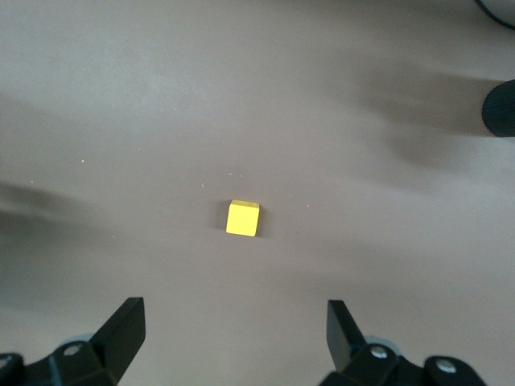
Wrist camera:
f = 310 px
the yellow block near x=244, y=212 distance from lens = 51.9 cm
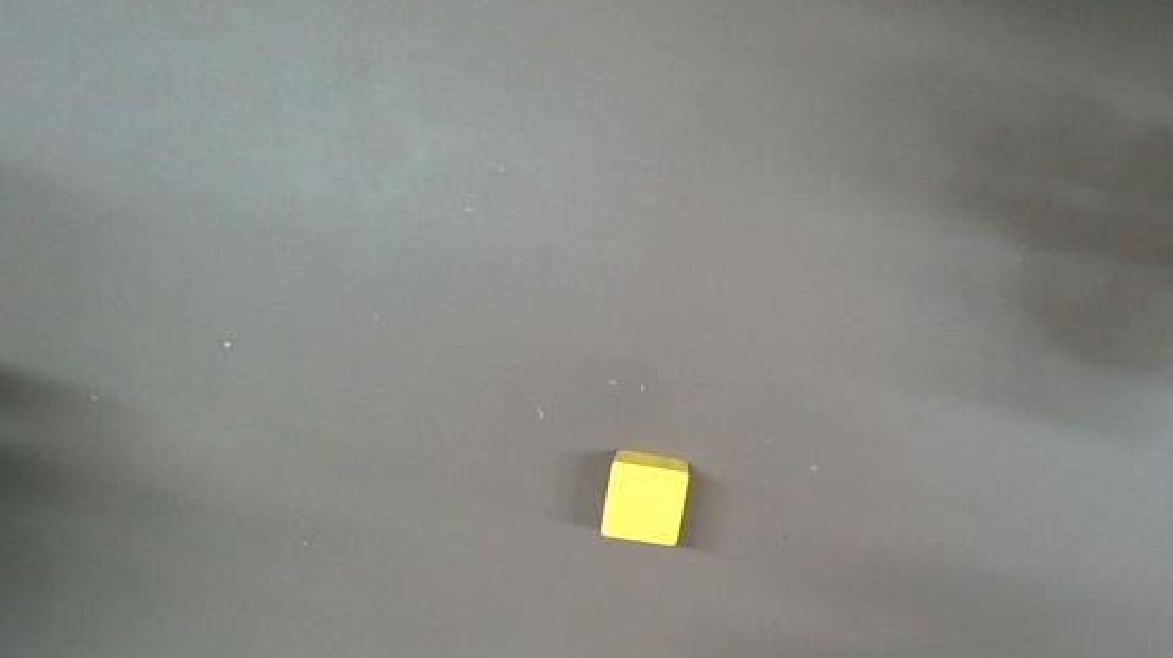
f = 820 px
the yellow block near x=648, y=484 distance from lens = 52.1 cm
